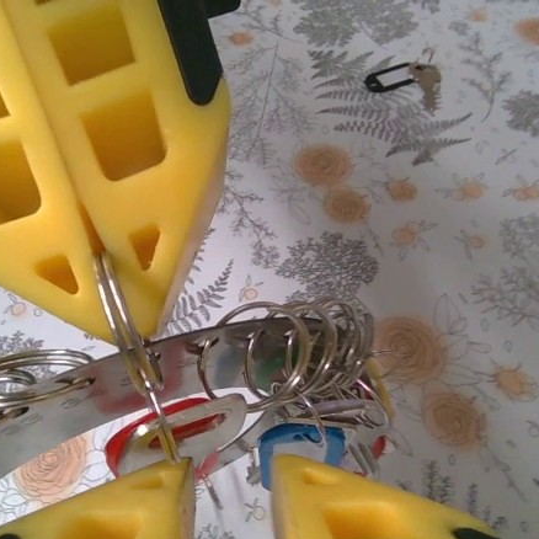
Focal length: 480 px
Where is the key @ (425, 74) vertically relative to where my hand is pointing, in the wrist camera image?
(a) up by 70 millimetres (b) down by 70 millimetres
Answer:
a
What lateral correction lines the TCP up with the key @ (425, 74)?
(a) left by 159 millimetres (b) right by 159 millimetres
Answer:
b
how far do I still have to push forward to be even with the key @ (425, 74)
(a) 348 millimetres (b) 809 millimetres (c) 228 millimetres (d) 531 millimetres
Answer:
a
